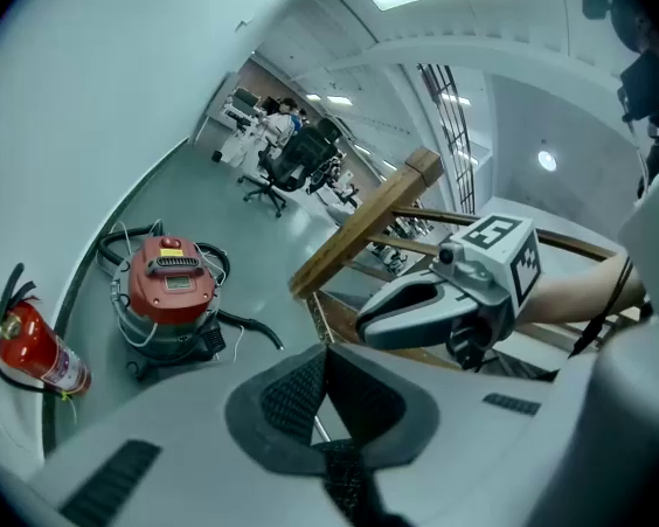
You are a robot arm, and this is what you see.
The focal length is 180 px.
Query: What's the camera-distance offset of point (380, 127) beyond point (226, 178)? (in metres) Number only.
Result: 1.9
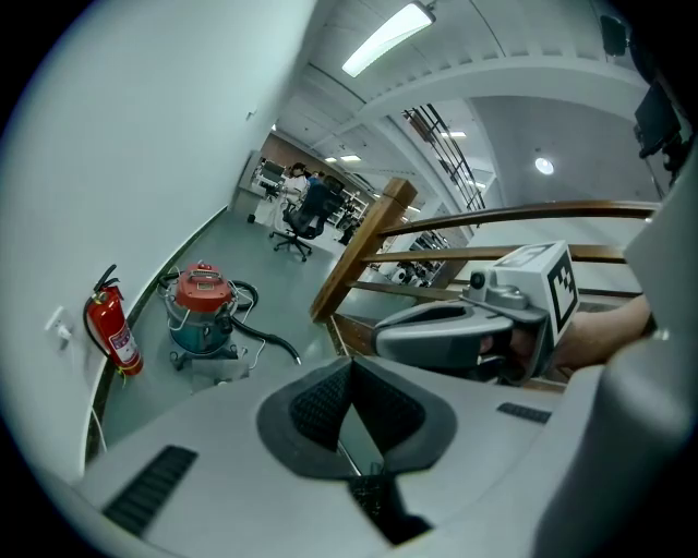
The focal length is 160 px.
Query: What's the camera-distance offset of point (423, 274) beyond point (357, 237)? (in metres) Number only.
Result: 3.6
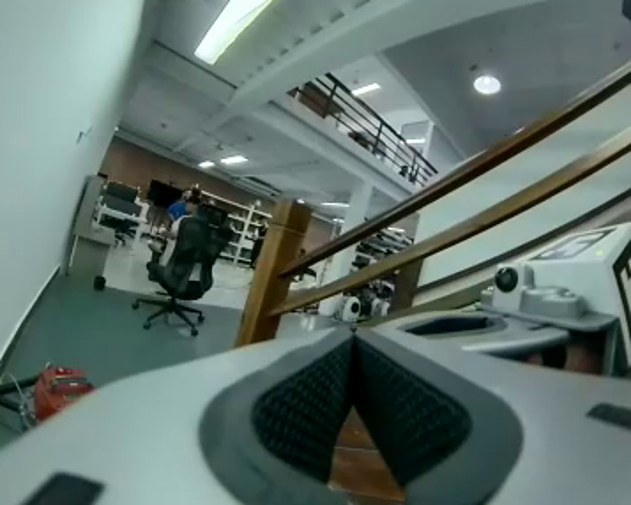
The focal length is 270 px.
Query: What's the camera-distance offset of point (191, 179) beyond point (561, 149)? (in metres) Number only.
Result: 4.6
